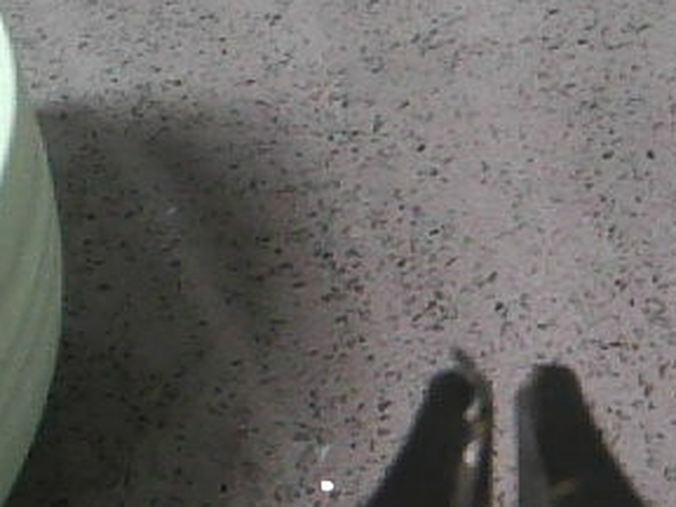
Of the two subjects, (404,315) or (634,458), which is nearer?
(634,458)

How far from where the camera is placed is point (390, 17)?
354mm

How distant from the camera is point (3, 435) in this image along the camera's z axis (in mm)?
219

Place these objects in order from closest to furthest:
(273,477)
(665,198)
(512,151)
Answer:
1. (273,477)
2. (665,198)
3. (512,151)

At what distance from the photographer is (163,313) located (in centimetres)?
29.9

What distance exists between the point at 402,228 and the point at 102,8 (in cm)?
15.2

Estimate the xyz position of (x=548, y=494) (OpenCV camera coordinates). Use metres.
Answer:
(0.016, 0.018, 0.087)

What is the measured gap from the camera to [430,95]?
0.33 metres

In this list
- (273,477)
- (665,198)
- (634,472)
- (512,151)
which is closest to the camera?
(634,472)

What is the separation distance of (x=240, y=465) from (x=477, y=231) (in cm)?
8.0

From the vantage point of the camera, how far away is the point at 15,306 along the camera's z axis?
0.690 feet

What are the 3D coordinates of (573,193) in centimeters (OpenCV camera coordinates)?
(6.0, -1.5, 29.1)

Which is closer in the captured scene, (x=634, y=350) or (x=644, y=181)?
(x=634, y=350)

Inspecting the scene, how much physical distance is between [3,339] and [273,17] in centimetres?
18.7

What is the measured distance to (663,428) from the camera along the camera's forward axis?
0.801ft

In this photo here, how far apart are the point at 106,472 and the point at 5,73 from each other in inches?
3.93

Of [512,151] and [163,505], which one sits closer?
[163,505]

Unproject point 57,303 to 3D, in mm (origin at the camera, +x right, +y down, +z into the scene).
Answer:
(-55, 9, 242)

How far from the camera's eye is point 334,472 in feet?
0.85

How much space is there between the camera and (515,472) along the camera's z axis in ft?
0.30

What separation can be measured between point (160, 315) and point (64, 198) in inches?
2.26

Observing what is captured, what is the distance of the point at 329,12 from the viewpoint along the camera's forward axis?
14.26 inches
